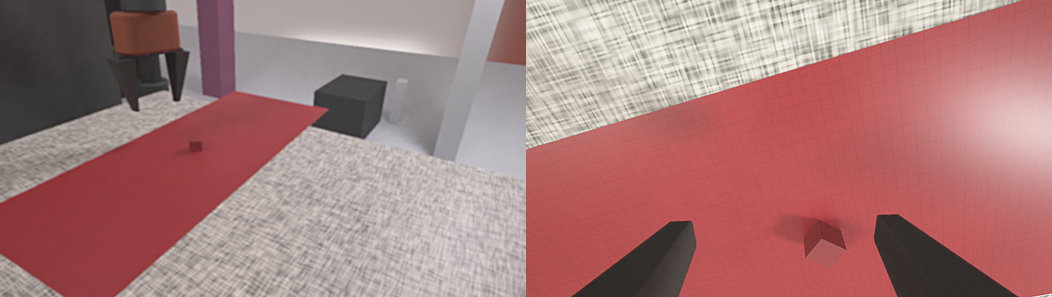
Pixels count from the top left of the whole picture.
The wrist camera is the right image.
L/R of the cube w.r.t. gripper: right
the cube offset above or below gripper aim (wrist camera): down: 57mm
the cube forward distance from tips along the gripper's pointing direction: 51mm
